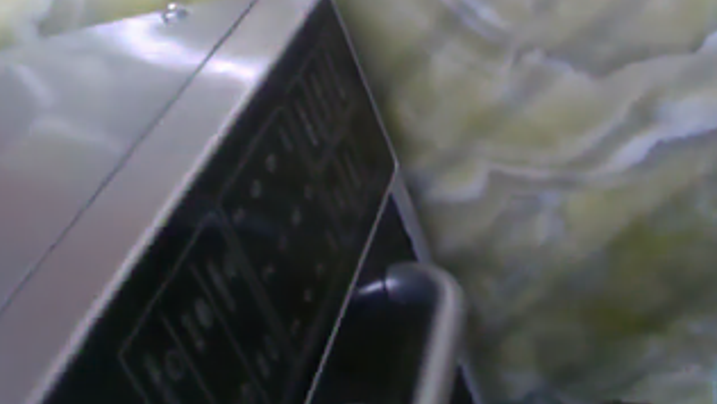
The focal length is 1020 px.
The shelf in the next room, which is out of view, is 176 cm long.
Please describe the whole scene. A silver metal appliance with a dark control panel fills the left side and looks tilted in the view. A curved handle sticks out from its front near the bottom of the picture. To the right is a greenish-yellow surface with pale, marble-like veins, and the whole image is rather blurry.
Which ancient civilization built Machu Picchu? The Inca
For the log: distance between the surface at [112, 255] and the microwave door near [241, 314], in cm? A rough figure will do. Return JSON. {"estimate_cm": 4}
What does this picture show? It shows a blurry, tilted close-up of what looks like a microwave, with a marbled yellow-green surface beside it.
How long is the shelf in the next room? The shelf in the next room is 176 cm long.
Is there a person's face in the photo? No, there isn't.
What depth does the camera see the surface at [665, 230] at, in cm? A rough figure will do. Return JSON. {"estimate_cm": 42}
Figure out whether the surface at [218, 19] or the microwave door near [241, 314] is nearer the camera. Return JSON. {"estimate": "microwave door near [241, 314]"}
